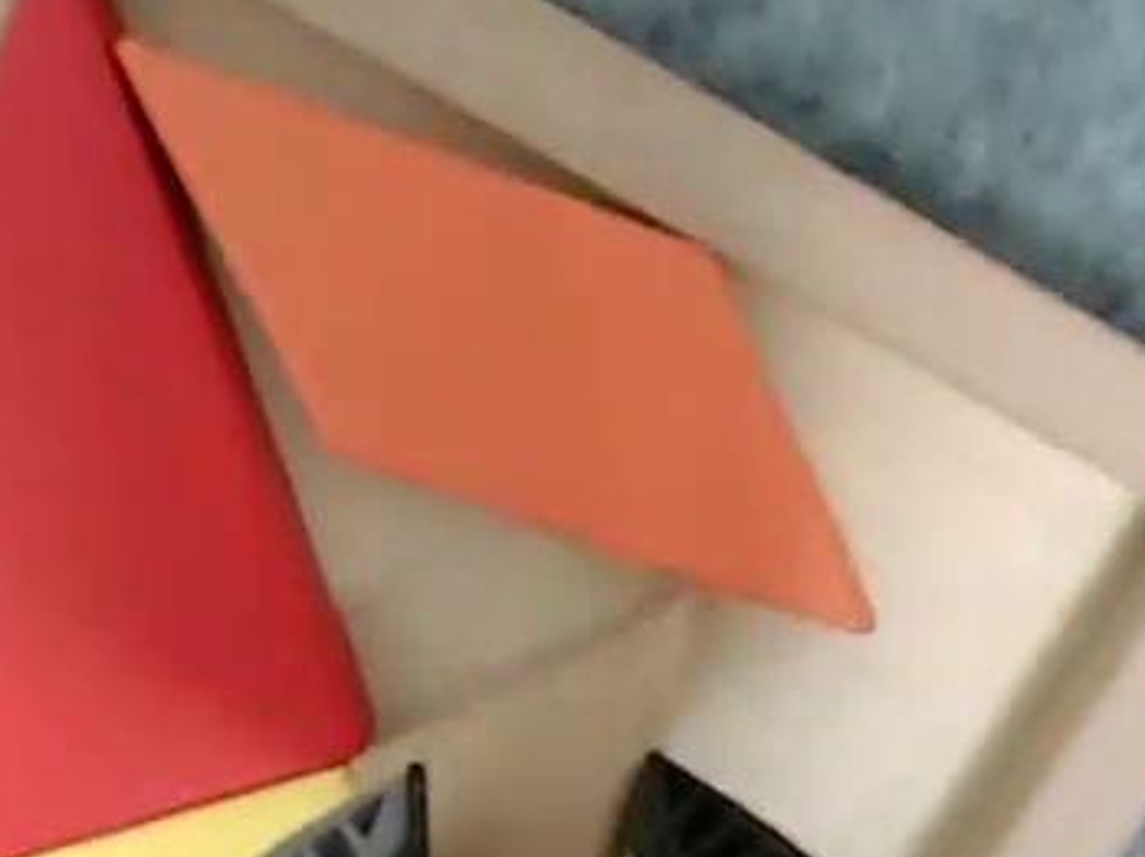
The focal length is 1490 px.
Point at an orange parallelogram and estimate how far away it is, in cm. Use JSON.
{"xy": [490, 329], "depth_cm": 10.4}
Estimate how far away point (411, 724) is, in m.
0.118
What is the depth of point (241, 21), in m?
0.101
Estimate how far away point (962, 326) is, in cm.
10.4
